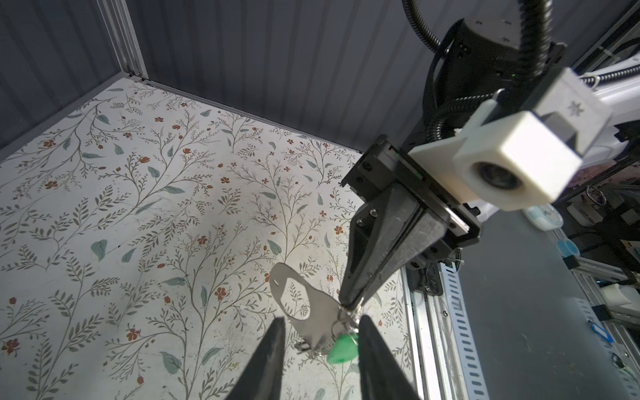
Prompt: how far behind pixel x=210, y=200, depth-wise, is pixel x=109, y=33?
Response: approx. 4.0 inches

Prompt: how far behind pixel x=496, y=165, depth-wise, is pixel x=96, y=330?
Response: approx. 7.1 inches

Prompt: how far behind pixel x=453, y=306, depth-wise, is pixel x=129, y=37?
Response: approx. 4.3 inches

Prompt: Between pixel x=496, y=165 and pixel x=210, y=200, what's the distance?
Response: approx. 16.9 inches

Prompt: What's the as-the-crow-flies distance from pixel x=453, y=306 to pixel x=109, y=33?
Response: approx. 37.0 inches

